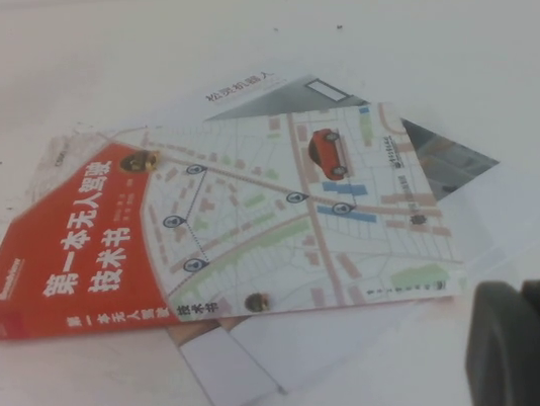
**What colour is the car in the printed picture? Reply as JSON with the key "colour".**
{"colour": "red"}

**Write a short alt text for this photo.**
Book and brochure on a white surface

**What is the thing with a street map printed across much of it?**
It is a paperback book with Chinese writing on its cover.

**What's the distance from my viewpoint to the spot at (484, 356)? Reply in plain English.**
The spot at (484, 356) sits 105 mm from the camera.

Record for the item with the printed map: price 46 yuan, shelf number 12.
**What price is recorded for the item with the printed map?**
46 yuan

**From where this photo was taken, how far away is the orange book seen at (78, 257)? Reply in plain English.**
From the lens, the orange book seen at (78, 257) is about 336 mm away.

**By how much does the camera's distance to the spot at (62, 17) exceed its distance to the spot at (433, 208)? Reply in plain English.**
The front-to-back separation from the spot at (433, 208) back to the spot at (62, 17) is 372 mm.

